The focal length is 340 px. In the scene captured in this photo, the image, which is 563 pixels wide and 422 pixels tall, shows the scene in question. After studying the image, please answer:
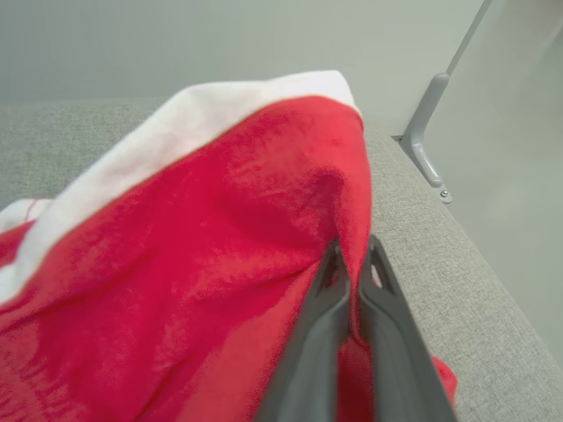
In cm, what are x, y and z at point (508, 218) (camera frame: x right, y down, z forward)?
(56.9, 1.8, 75.9)

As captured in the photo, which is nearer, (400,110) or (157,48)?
(157,48)

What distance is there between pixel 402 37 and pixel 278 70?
22.5 centimetres

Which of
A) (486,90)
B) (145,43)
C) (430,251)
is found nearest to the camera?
(430,251)

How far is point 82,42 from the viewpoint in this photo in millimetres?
463

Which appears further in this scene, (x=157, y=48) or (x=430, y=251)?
(x=157, y=48)

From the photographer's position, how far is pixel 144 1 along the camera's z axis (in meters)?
0.441

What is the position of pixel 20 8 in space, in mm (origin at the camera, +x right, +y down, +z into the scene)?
(-290, -227, 419)

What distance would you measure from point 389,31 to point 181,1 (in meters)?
0.320

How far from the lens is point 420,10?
1.727 ft

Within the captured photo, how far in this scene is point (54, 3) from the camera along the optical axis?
16.66 inches

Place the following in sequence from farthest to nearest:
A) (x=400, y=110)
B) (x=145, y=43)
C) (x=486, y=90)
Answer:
1. (x=486, y=90)
2. (x=400, y=110)
3. (x=145, y=43)

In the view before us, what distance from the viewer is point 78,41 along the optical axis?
0.462m

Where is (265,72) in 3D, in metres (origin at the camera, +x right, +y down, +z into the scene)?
(-0.023, -0.220, 0.551)

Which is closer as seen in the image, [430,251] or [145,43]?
[430,251]

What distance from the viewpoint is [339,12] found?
1.650ft

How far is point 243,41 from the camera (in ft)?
1.667

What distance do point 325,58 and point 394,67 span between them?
144 mm

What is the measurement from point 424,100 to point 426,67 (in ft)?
0.238

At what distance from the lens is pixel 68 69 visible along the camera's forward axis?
1.588ft

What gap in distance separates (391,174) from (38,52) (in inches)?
18.11

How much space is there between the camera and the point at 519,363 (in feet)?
0.526

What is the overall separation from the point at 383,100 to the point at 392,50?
0.106 metres
